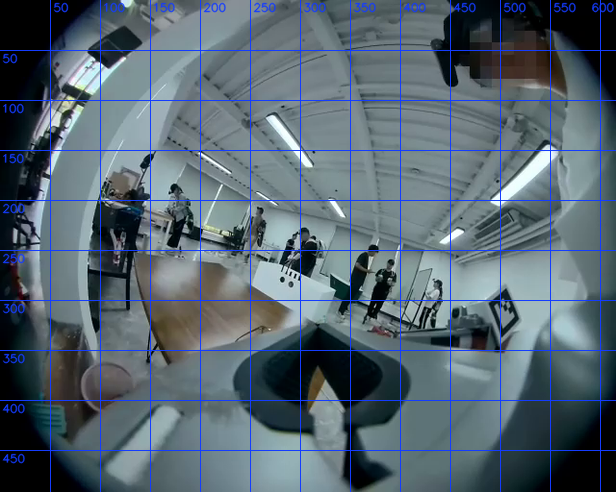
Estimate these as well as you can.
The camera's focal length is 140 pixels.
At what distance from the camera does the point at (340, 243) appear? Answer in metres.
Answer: 4.78m
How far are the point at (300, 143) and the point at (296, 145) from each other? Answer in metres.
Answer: 0.50m
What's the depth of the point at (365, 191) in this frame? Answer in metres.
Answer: 3.11m
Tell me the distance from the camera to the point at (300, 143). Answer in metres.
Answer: 2.28m
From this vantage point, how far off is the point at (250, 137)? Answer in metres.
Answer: 2.45m
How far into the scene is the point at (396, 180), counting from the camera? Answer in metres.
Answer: 2.33m
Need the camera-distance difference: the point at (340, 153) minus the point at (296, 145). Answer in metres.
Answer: 0.37m
